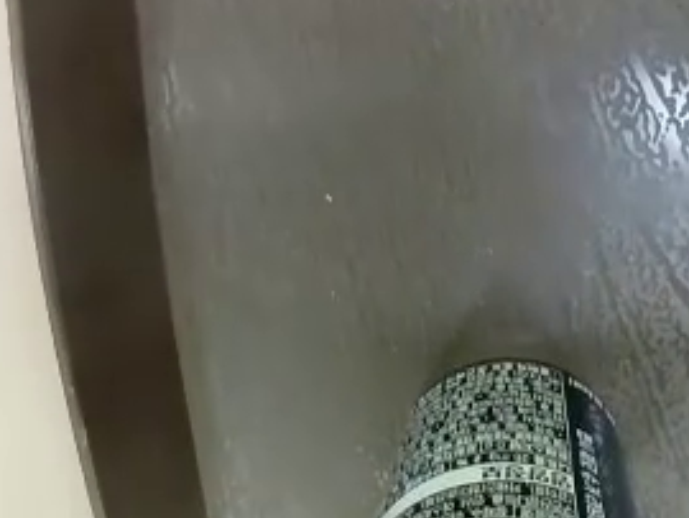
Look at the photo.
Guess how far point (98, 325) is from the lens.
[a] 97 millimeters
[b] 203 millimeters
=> [b] 203 millimeters
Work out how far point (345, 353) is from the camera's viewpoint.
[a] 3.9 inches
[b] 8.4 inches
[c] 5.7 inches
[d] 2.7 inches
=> [b] 8.4 inches
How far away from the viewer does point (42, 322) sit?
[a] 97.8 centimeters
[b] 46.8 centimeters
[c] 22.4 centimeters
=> [c] 22.4 centimeters
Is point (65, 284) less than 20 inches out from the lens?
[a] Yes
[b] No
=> [a] Yes
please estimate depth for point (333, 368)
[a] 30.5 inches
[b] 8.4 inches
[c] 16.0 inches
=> [b] 8.4 inches
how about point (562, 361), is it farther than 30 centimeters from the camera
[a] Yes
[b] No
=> [b] No
